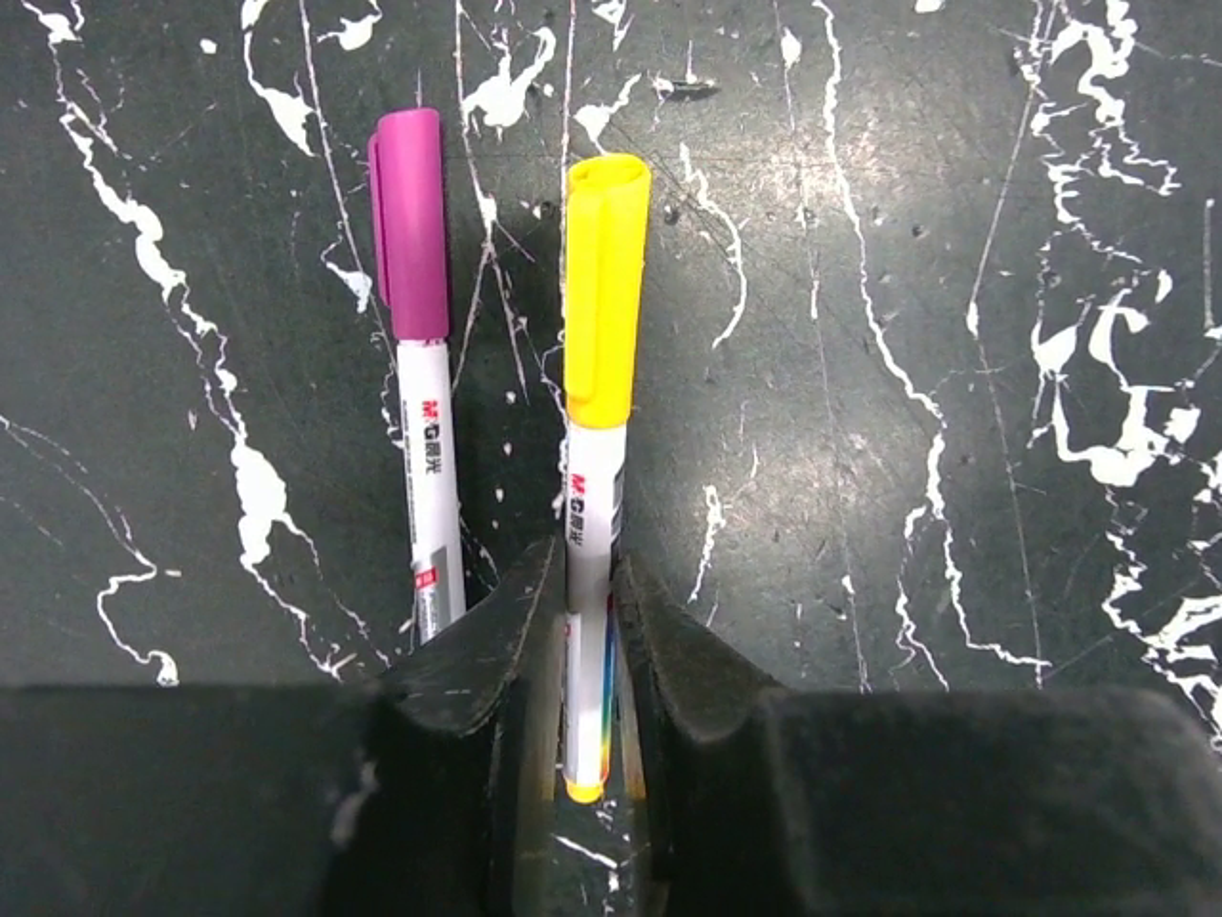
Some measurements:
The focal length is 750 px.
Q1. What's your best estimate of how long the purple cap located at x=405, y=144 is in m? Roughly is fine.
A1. 0.04 m

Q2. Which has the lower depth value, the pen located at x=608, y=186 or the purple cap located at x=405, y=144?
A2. The pen

